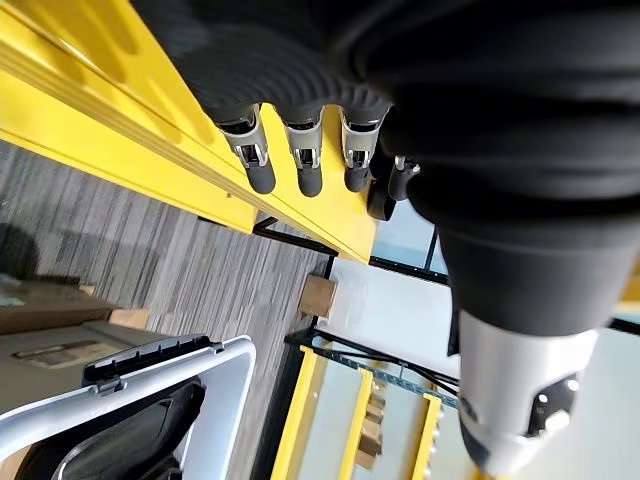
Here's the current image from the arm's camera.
What's the camera depth reading for the spot at x=49, y=43?
approximately 0.089m

What's the camera depth reading for the spot at x=241, y=371?
approximately 0.471m

What's the camera depth reading for the spot at x=63, y=414?
approximately 0.194m

